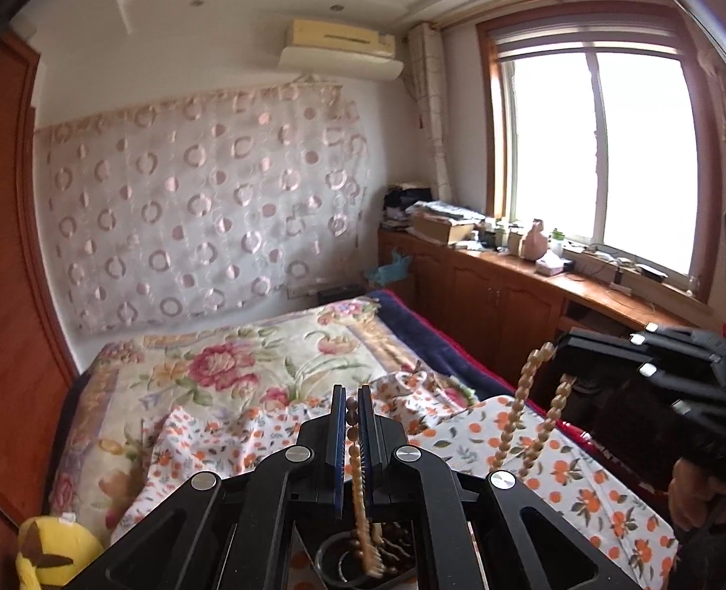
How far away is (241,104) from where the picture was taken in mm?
1547

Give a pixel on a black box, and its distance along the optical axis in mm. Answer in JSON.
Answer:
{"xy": [353, 566], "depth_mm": 218}

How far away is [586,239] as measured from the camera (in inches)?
53.40

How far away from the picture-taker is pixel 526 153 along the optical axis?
5.250 ft

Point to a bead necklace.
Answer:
(360, 497)

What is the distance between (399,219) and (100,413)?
2093mm

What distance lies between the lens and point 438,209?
1781 millimetres

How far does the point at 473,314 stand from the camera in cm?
163.1

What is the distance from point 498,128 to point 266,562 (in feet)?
7.104

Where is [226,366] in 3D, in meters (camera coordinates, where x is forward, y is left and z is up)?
(1.012, 0.497, -0.256)

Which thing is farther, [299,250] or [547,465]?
[299,250]

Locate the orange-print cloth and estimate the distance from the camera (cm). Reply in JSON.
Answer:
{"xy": [574, 472], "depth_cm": 31.2}

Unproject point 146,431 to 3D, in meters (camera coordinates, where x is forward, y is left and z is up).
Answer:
(0.655, 0.633, -0.385)

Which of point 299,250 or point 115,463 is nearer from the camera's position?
point 115,463

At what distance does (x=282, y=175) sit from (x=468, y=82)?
1.462 metres

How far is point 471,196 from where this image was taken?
6.443 feet

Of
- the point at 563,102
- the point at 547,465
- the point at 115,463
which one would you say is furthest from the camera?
the point at 563,102

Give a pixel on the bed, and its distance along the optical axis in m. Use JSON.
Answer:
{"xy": [234, 378], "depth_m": 0.952}

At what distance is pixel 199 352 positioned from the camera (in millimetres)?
1089

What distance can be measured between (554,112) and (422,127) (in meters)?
1.046

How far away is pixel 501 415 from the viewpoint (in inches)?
17.52
